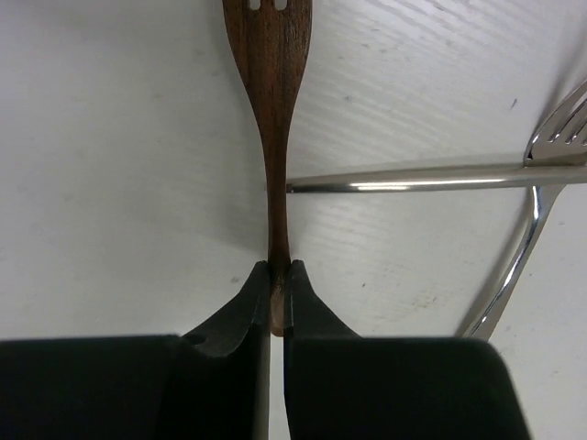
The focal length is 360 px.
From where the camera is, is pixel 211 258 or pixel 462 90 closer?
pixel 462 90

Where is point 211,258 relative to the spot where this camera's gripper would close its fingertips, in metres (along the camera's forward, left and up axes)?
(0.011, 0.032, 0.004)

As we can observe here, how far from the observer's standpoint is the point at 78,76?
0.119 metres

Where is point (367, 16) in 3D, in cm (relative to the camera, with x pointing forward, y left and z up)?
(11.4, -2.3, 6.6)

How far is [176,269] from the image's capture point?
0.532 ft

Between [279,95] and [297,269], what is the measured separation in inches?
2.31

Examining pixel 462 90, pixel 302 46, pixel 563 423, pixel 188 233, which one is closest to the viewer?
pixel 302 46

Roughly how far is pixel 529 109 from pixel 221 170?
117 mm

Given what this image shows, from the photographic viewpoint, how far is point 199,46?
116mm

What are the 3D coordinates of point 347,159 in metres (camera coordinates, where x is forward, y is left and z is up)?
(0.139, -0.020, 0.024)

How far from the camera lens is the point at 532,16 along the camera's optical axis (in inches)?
4.59

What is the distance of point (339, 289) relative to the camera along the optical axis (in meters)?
0.173

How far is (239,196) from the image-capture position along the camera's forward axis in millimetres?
145

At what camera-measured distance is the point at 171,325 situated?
0.591ft

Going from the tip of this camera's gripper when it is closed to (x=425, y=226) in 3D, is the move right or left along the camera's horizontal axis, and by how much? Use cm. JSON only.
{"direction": "right", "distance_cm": 6.1}

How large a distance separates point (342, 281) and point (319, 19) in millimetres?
109

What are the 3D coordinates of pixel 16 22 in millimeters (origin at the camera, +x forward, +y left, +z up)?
(110, 86, 62)

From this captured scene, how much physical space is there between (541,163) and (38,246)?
0.210 metres

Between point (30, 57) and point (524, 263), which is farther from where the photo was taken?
point (524, 263)

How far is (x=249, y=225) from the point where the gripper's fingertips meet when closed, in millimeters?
23

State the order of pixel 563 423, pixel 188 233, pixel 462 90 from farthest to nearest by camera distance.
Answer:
pixel 563 423, pixel 188 233, pixel 462 90

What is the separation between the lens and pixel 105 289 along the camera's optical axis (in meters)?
0.166

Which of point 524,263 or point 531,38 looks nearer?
point 531,38

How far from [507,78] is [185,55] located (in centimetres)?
11.1

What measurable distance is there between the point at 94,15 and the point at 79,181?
0.196ft

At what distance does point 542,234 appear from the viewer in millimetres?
162

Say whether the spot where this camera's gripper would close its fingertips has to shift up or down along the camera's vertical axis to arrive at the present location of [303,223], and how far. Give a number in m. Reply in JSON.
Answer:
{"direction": "up", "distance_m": 0.019}
